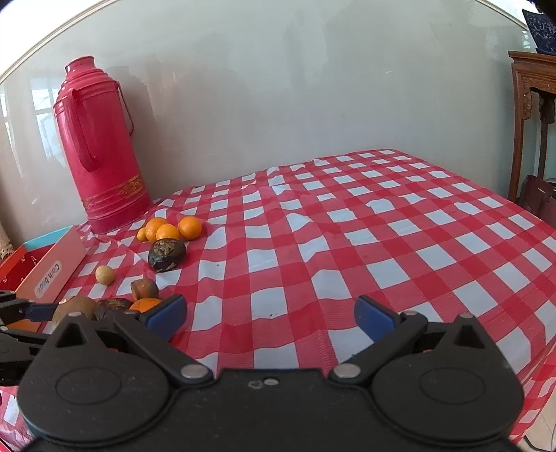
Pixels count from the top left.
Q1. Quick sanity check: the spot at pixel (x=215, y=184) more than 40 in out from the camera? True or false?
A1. false

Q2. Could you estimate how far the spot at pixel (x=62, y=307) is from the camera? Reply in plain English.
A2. Looking through the camera, the spot at pixel (x=62, y=307) is about 179 mm away.

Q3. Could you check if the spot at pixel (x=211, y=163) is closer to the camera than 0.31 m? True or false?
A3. false

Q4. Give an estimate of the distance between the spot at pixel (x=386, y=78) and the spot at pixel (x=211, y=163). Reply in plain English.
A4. Measured point to point, the spot at pixel (x=386, y=78) and the spot at pixel (x=211, y=163) are 469 mm apart.

